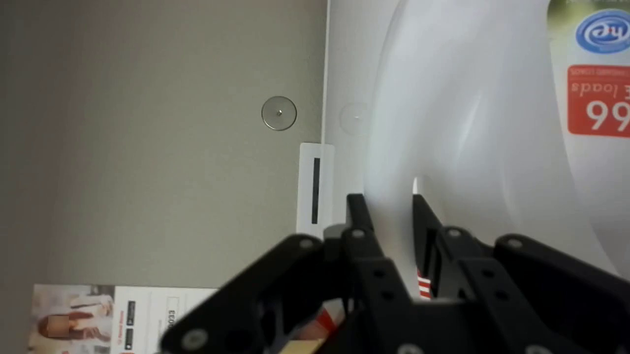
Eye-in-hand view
1. I'm checking: the spot at [200, 286] further than 200 centimeters from the camera? Write 1 for yes and 0 for no.
0
2. Checking: how far is the spot at [301, 68] from the spot at [136, 309], in centimeters?
Taking depth into account, the spot at [301, 68] and the spot at [136, 309] are 84.8 centimeters apart.
3. Between the spot at [4, 320] and the spot at [616, 287], what's closest to the camera?
Of the spot at [4, 320] and the spot at [616, 287], nearest the camera position is the spot at [616, 287].
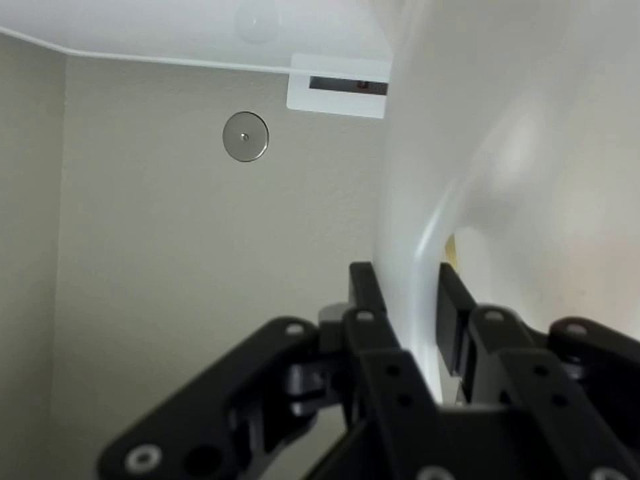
4. I'm checking: the spot at [101, 20] further than 140 centimeters from the camera? Write 1 for yes and 0 for no.
0
5. Checking: how far is the spot at [154, 150] from the spot at [224, 126], in centimeters?
Taking depth into account, the spot at [154, 150] and the spot at [224, 126] are 17.1 centimeters apart.
6. Between the spot at [131, 382] and the spot at [406, 165], what's closest to the camera?
Of the spot at [131, 382] and the spot at [406, 165], nearest the camera position is the spot at [406, 165].
